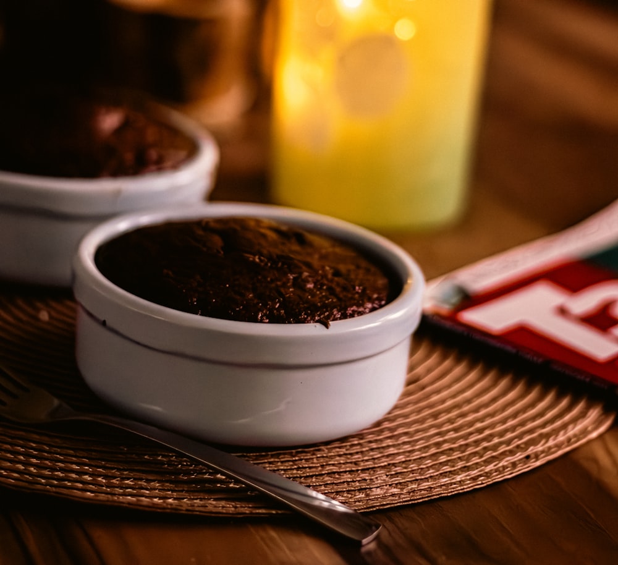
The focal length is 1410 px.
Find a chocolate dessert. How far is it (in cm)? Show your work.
Position in the image: (246, 271)
Endpoints: (97, 254), (399, 286)
Size in the image = sqrt((399 - 97)^2 + (286 - 254)^2) = 304 px
True size: about 9.2 cm
Distance from the camera = focal length * true size / size in the image = 1410 * 9.2 / 304 = 42.7 cm
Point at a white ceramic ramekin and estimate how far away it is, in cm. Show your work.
Position in the image: (244, 353)
Endpoints: (76, 341), (407, 361)
Size in the image = sqrt((407 - 76)^2 + (361 - 341)^2) = 332 px
True size: about 9.5 cm
Distance from the camera = focal length * true size / size in the image = 1410 * 9.5 / 332 = 40.3 cm
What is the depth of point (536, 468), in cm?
42.0
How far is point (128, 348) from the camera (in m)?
0.40
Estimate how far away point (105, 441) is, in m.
0.41
